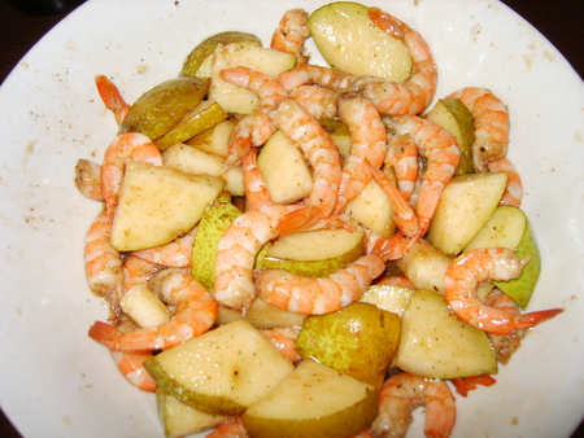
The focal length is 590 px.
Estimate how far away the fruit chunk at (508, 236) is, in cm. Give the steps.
Endpoints: (471, 240), (532, 294)
Actual size ≈ 3.8 cm
Size in pixels = √((532 - 471)² + (294 - 240)²) = 81 px
Distance = focal length · actual size / size in pixels = 590 · 3.8 / 81 = 27.7 cm
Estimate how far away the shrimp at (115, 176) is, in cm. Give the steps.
Endpoints: (160, 151), (106, 210)
Actual size ≈ 3.9 cm
Size in pixels = √((160 - 106)² + (210 - 151)²) = 80 px
Distance = focal length · actual size / size in pixels = 590 · 3.9 / 80 = 28.8 cm
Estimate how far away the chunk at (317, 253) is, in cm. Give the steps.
Endpoints: (257, 257), (365, 251)
Actual size ≈ 5.0 cm
Size in pixels = √((365 - 257)² + (257 - 251)²) = 108 px
Distance = focal length · actual size / size in pixels = 590 · 5.0 / 108 = 27.3 cm
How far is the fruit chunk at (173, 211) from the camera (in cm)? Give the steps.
Endpoints: (119, 190), (222, 190)
Actual size ≈ 4.7 cm
Size in pixels = 222 - 119 = 103 px
Distance = focal length · actual size / size in pixels = 590 · 4.7 / 103 = 26.9 cm
